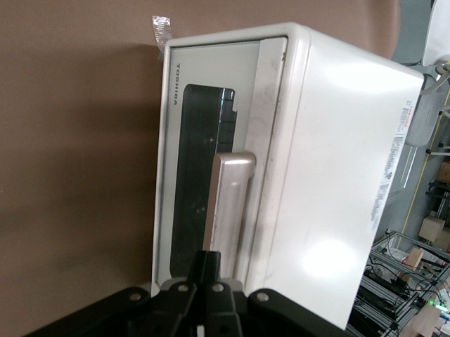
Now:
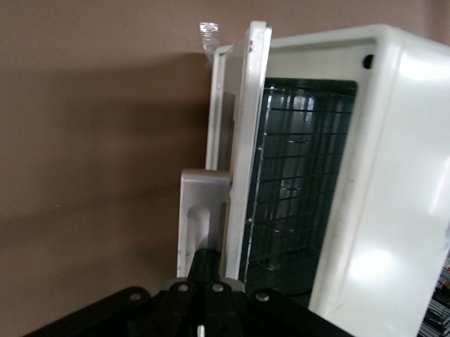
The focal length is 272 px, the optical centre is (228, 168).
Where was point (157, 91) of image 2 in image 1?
[108, 80]
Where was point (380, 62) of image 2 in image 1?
[291, 56]
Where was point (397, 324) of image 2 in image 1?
[329, 297]
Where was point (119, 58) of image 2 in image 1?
[67, 45]
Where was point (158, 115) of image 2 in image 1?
[110, 104]
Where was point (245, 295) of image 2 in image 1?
on the gripper
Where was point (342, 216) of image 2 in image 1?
[265, 192]
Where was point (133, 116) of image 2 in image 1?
[83, 103]
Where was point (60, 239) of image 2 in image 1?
[5, 226]
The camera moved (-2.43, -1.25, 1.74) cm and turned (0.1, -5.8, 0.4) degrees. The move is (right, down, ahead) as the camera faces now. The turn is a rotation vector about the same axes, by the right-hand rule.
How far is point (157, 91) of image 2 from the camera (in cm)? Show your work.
Same point in image 1: (108, 80)
Lens distortion: small
Without the rotation = (108, 80) rotated by (-0.1, 5.8, -0.4) degrees = (139, 85)
Disparity in x = 139 − 157 = -18 px
Pixels from centre = 139 − 228 = -89 px
Depth = (focal length × move right − pixels from centre × move ahead) ÷ disparity = (272 × (-2.43) − (-89) × 1.74) ÷ (-18) = (-660.96 − (-154.86)) ÷ (-18) = -506.1 ÷ (-18) = 28.1 cm
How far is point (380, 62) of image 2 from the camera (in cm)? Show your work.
Same point in image 1: (291, 56)
Lens distortion: small
Without the rotation = (291, 56) rotated by (-0.1, 5.8, -0.4) degrees = (320, 53)
Disparity in x = 320 − 380 = -60 px
Pixels from centre = 320 − 228 = 92 px
Depth = (focal length × move right − pixels from centre × move ahead) ÷ disparity = (272 × (-2.43) − 92 × 1.74) ÷ (-60) = (-660.96 − 160.08) ÷ (-60) = -821.04 ÷ (-60) = 13.7 cm
